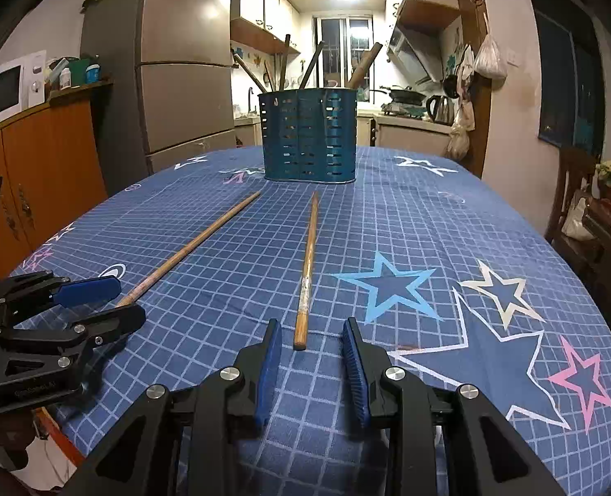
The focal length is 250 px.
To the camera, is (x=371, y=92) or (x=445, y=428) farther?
(x=371, y=92)

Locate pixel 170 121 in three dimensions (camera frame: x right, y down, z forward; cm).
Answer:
(-50.8, -48.2, 76.7)

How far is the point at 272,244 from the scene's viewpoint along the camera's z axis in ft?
0.705

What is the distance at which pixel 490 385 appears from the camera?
0.285 ft

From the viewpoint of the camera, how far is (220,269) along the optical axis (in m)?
0.186

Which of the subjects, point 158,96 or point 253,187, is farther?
point 158,96

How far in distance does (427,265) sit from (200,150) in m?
1.047

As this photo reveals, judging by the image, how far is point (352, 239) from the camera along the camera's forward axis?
21.7 centimetres

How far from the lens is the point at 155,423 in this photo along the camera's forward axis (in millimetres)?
47

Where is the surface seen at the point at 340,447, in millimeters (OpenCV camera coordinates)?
(14, 78, 76)

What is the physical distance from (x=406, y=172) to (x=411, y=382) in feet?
1.398

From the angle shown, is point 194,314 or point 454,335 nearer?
point 454,335

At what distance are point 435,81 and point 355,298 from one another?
7.228ft

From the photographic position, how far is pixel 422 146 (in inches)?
52.27

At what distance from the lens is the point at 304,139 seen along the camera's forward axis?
33.6 cm

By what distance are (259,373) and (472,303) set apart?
140 millimetres

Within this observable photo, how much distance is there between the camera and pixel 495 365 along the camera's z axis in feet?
0.315
